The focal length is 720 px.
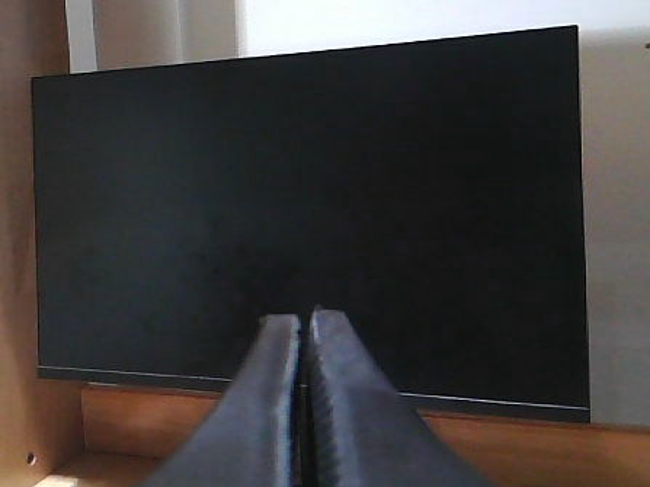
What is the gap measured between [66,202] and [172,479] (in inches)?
27.79

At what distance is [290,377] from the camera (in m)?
0.095

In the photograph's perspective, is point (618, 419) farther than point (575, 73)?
Yes

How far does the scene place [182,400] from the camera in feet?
2.940

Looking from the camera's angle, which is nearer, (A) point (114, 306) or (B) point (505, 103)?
(B) point (505, 103)

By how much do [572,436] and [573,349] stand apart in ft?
0.735

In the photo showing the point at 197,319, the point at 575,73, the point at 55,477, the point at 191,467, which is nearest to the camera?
the point at 191,467

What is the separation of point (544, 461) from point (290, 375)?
30.32 inches

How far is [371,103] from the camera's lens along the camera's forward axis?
0.634 meters

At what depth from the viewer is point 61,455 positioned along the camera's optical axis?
909 mm

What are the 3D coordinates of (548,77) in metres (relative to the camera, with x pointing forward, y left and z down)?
(0.593, -0.187, -0.139)

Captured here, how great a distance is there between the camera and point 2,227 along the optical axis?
785 mm

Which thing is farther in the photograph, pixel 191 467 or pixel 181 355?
pixel 181 355

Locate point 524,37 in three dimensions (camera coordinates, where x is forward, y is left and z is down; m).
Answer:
(0.592, -0.167, -0.173)

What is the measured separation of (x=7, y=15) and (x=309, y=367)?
2.652 ft

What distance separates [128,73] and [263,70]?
146mm

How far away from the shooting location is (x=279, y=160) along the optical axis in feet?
2.170

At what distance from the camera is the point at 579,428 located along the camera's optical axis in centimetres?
77.9

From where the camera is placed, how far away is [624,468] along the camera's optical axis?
0.775 metres

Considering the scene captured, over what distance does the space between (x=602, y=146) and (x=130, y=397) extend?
640mm

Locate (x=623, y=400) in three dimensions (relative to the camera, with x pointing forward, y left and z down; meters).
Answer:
(0.814, -0.326, 0.171)

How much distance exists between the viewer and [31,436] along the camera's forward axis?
849 mm

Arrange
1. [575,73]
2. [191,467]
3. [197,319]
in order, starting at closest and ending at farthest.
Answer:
[191,467], [575,73], [197,319]
